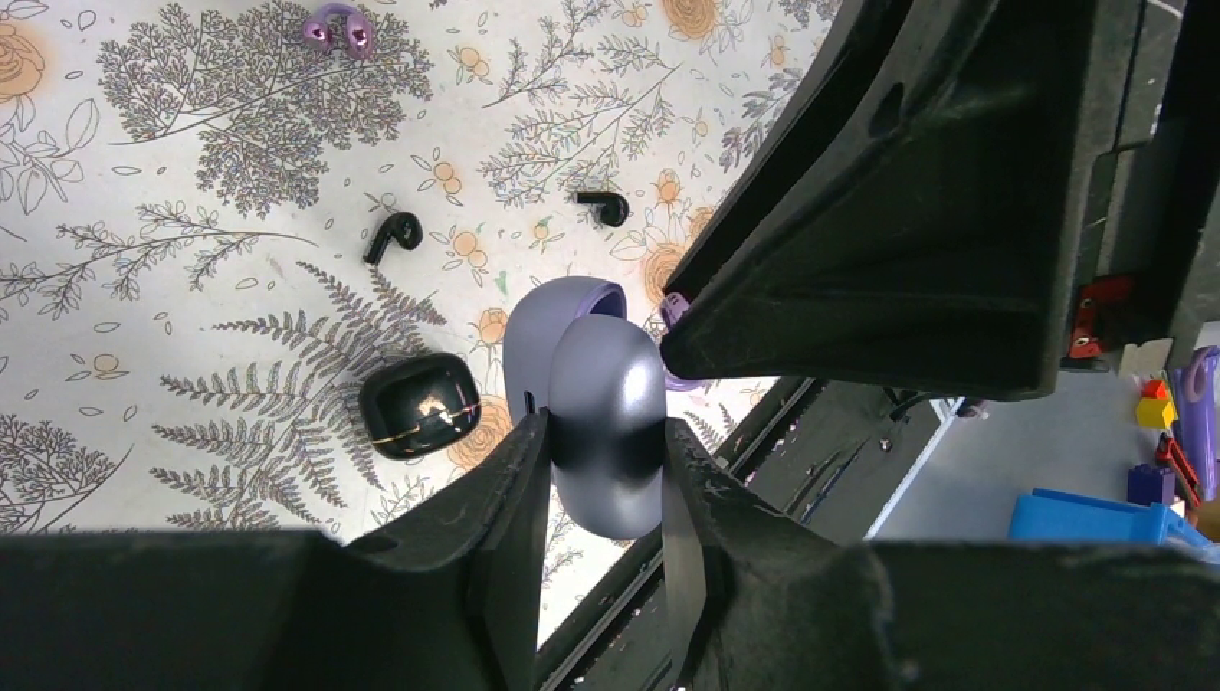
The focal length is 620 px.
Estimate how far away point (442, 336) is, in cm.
30.9
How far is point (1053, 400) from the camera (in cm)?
62.4
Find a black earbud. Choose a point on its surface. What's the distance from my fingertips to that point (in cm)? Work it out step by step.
Where the fingertips would meet: pixel (603, 430), depth ≈ 14.9 cm
Black earbud: pixel (400, 226), depth ≈ 28.7 cm
Ahead = object depth - fingertip depth = 28.7 - 14.9 = 13.8 cm
Right of the fingertips ≈ -9.6 cm
Down from the fingertips ≈ -7.7 cm
Total distance = sqrt(ahead^2 + right^2 + down^2) = sqrt(13.8^2 + (-9.6)^2 + (-7.7)^2) = 18.5 cm
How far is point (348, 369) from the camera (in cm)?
28.7
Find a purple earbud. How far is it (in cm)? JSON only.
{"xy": [361, 53], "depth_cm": 28.4}
